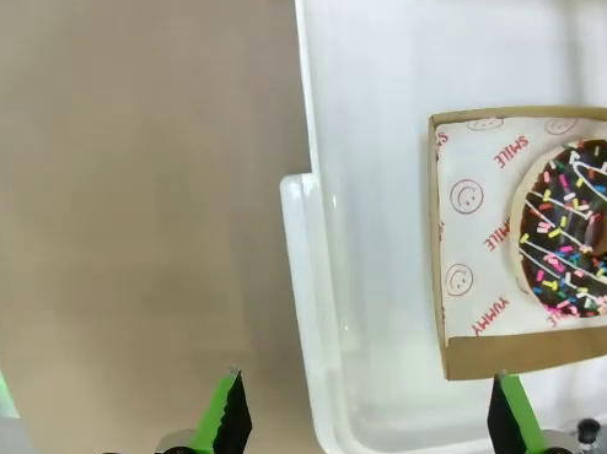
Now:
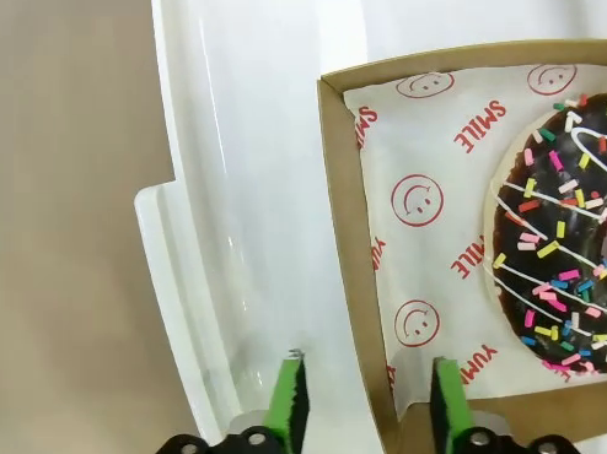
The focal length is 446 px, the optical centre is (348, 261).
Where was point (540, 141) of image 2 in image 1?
[553, 168]
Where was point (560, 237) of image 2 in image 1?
[563, 226]
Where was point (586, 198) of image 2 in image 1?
[579, 204]
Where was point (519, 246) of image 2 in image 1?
[537, 229]
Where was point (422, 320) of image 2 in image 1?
[462, 278]
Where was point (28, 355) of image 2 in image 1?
[122, 306]
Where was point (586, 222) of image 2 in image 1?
[578, 218]
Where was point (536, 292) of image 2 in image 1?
[545, 258]
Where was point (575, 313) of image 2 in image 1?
[568, 273]
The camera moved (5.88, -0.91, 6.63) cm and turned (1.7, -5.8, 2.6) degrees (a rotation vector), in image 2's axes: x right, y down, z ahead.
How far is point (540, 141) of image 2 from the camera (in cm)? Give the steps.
Match in image 1: (553, 168)
Lens distortion: too large to triangulate
Depth ≈ 11.6 cm
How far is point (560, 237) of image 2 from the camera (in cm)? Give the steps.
Match in image 1: (563, 226)
Lens distortion: too large to triangulate
Depth ≈ 11.4 cm
